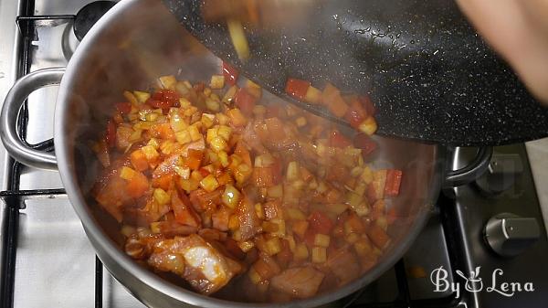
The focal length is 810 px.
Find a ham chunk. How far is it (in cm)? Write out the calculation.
Position in the image: (195, 262)
Endpoints: (155, 249), (233, 276)
Apparent size = sqrt((233 - 155)**2 + (276 - 249)**2) = 83 px
Actual size ~ 5.9 cm
Depth = focal length * actual size / apparent size = 810 * 5.9 / 83 = 57.6 cm
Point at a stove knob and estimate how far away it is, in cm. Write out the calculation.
Position in the image: (511, 234)
Endpoints: (484, 236), (539, 231)
Apparent size = sqrt((539 - 484)**2 + (236 - 231)**2) = 55 px
Actual size ~ 4.3 cm
Depth = focal length * actual size / apparent size = 810 * 4.3 / 55 = 63.3 cm
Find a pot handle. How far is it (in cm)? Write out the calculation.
Position in the image: (469, 169)
Endpoints: (446, 187), (492, 152)
Apparent size = sqrt((492 - 446)**2 + (187 - 152)**2) = 58 px
Actual size ~ 4.2 cm
Depth = focal length * actual size / apparent size = 810 * 4.2 / 58 = 58.7 cm
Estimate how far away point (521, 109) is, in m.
0.553
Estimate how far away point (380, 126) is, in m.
0.599
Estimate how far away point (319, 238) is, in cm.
63.1
